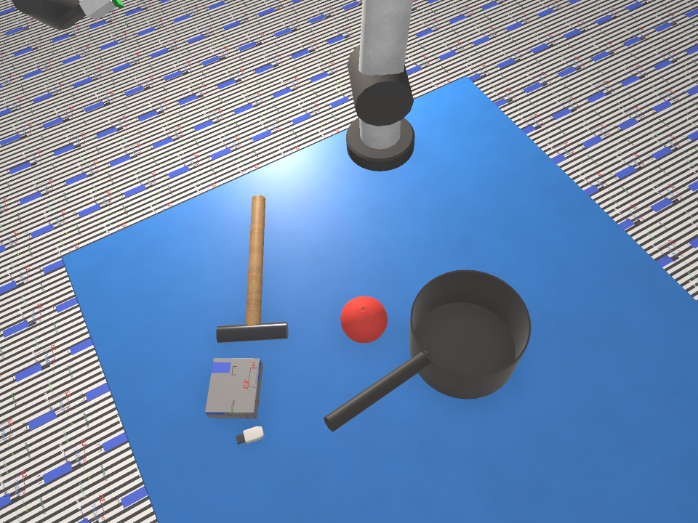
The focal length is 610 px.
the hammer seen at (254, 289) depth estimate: 0.993 m
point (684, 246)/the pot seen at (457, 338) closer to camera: the pot seen at (457, 338)
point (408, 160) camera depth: 1.158 m
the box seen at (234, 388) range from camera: 0.900 m
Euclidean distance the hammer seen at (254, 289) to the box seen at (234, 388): 0.170 m
